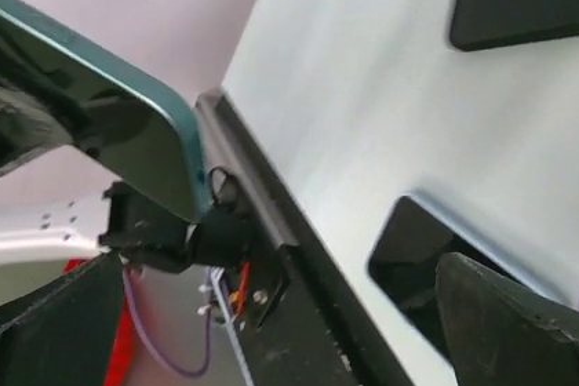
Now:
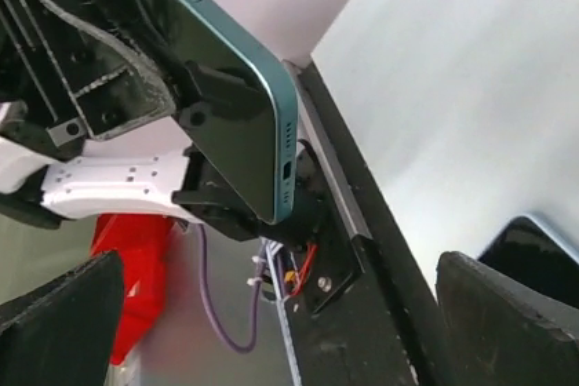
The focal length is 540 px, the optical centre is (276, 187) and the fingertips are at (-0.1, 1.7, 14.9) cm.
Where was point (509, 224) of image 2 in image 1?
[395, 205]
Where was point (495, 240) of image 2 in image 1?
[387, 223]
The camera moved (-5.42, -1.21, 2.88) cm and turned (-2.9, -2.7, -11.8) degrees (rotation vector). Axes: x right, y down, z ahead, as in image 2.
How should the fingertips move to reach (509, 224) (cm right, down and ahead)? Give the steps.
Same point in image 1: (395, 205)
Lens distortion: small
Without the rotation = (395, 205) rotated by (2.9, 2.7, 11.8) degrees = (418, 205)
Disparity in x = 418 - 509 = -91 px
Pixels from centre = 418 - 276 = 142 px
Depth = (focal length × move right - pixels from centre × move ahead) / disparity = (540 × (-5.42) - 142 × 2.88) / (-91) = (-2926.8 - 408.96) / (-91) = -3335.76 / (-91) = 36.7 cm
Right of the camera ≈ 16.0 cm
Down from the camera ≈ 2.5 cm
From the fingertips = (right, down, depth) - fingertips = (16.0, 2.5, 36.7) - (-0.1, 1.7, 14.9) = (16.1, 0.8, 21.8) cm
Would the fingertips close on that exact spot? no
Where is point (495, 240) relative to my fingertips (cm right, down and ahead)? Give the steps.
Same point in image 1: (387, 223)
Lens distortion: small
Without the rotation = (387, 223) rotated by (2.9, 2.7, 11.8) degrees = (406, 221)
Disparity in x = 406 - 495 = -89 px
Pixels from centre = 406 - 276 = 130 px
Depth = (focal length × move right - pixels from centre × move ahead) / disparity = (540 × (-5.42) - 130 × 2.88) / (-89) = (-2926.8 - 374.4) / (-89) = -3301.2 / (-89) = 37.1 cm
Right of the camera ≈ 15.2 cm
Down from the camera ≈ 3.7 cm
From the fingertips = (right, down, depth) - fingertips = (15.2, 3.7, 37.1) - (-0.1, 1.7, 14.9) = (15.3, 2.0, 22.2) cm
Would the fingertips close on that exact spot? no
